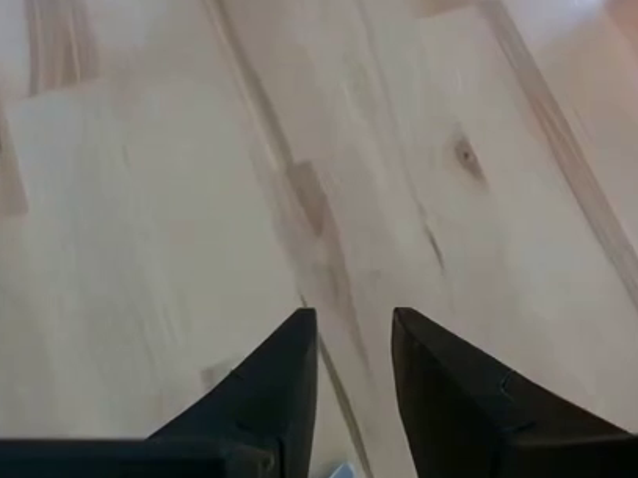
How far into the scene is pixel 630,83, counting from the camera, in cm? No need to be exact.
The distance from the camera to pixel 630,83 is 22 centimetres.
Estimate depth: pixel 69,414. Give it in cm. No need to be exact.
Pixel 69,414 lies at roughly 18 centimetres from the camera.
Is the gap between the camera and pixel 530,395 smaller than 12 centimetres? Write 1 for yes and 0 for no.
1
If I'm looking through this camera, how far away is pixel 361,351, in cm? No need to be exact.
The distance between the lens and pixel 361,351 is 19 centimetres.
